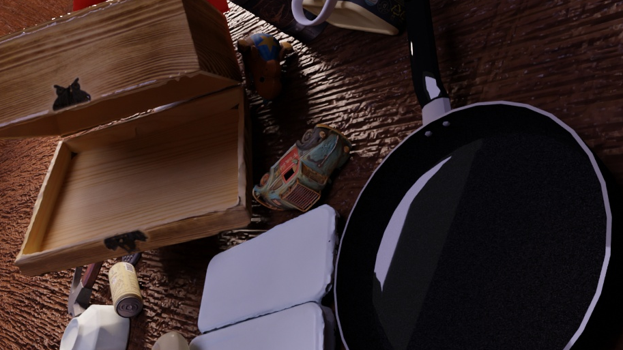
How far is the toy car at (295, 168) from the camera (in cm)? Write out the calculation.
Endpoints: (341, 132), (270, 209)
Actual size ≈ 9.9 cm
Size in the image = √((341 − 270)² + (209 − 132)²) = 105 px
Focal length ≈ 630 px
Depth = focal length × actual size ÷ size in the image = 630 × 9.9 ÷ 105 = 59.4 cm
